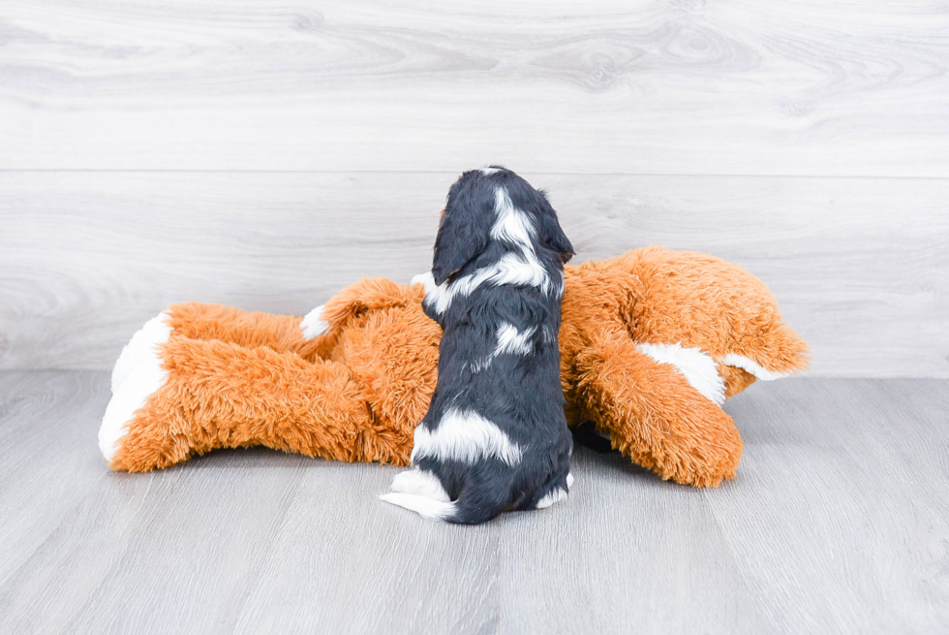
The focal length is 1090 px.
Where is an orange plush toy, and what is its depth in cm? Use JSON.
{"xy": [389, 368], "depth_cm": 90.2}
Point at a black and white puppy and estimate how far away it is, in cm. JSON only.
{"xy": [492, 359], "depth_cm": 81.6}
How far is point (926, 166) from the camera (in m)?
1.057
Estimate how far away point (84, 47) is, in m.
1.036
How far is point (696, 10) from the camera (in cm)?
101.7
